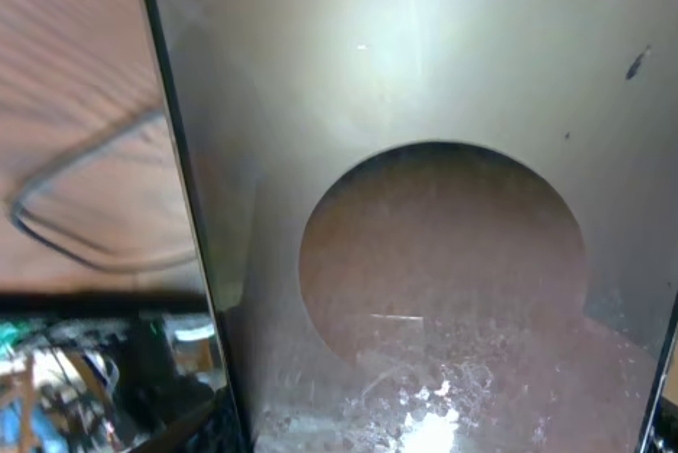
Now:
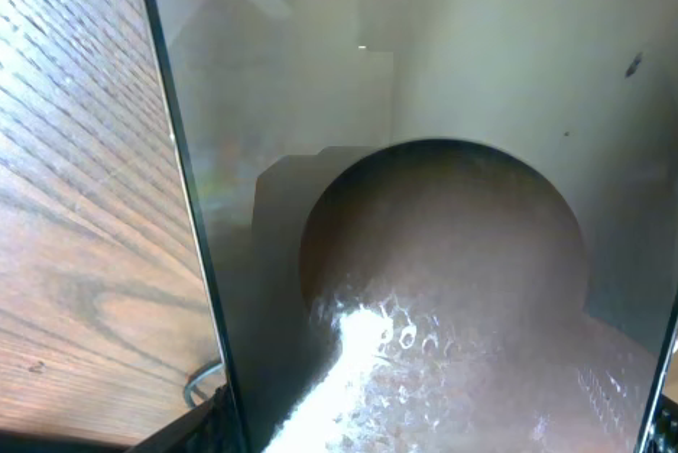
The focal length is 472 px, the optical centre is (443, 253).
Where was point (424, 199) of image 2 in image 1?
moved
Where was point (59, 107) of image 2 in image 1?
out of view
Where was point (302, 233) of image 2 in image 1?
moved
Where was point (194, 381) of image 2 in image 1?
[24, 207]
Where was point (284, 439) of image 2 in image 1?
moved
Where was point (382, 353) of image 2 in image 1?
moved
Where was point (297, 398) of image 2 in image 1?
moved
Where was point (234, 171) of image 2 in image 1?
moved
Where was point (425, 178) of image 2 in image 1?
moved
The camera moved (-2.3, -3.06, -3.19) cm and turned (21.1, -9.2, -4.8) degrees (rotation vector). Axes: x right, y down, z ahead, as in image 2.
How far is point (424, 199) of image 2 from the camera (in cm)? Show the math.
Same point in image 1: it moved, so can't triangulate
Depth ~ 7.6 cm
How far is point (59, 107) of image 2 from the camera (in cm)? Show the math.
Same point in image 1: out of view, so can't triangulate
Depth ~ 16.1 cm
